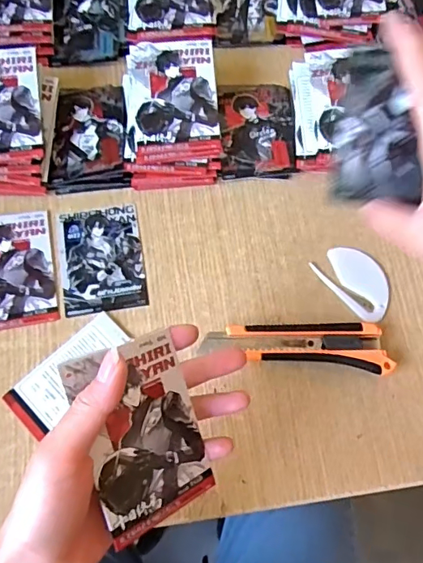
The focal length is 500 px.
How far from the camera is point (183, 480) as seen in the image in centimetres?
29.4

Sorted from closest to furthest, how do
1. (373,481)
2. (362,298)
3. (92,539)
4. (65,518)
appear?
(65,518)
(92,539)
(373,481)
(362,298)

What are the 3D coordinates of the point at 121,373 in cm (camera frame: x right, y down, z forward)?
(-4.5, 4.6, 25.0)

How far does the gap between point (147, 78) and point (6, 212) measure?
175 millimetres

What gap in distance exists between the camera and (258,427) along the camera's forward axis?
1.253 ft

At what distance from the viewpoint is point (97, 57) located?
0.52 m

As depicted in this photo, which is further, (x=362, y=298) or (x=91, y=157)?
(x=91, y=157)

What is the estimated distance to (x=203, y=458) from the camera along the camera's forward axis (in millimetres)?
307

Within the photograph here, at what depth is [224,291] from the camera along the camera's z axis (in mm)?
429

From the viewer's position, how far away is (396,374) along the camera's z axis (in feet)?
1.31

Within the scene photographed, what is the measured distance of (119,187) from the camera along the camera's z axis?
468 mm

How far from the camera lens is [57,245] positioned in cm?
44.3

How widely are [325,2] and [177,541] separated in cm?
97.0

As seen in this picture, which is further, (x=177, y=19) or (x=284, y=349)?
(x=177, y=19)

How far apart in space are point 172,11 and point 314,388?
0.40m

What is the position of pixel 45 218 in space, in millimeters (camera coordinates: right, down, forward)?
(-146, -55, 454)

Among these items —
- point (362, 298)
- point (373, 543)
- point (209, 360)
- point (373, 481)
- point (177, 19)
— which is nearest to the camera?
point (209, 360)

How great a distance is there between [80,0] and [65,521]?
51.4 cm

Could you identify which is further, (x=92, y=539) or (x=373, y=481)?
(x=373, y=481)

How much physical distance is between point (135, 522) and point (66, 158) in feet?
1.09

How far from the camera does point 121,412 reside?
275mm

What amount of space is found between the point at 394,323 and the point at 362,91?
0.19 m

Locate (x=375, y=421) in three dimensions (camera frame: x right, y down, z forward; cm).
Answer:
(12.9, 11.0, 38.6)
